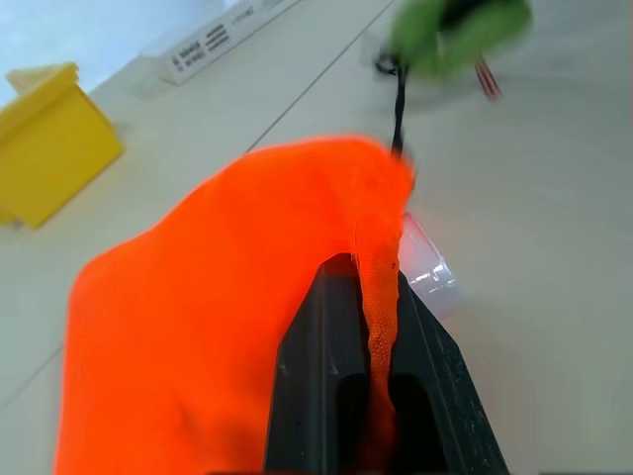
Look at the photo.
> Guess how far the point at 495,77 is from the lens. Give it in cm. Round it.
21
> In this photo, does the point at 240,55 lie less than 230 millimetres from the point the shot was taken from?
no
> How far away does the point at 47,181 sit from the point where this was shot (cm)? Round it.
31
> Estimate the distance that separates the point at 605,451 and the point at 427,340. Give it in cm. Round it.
7
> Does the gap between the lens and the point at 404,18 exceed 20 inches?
no
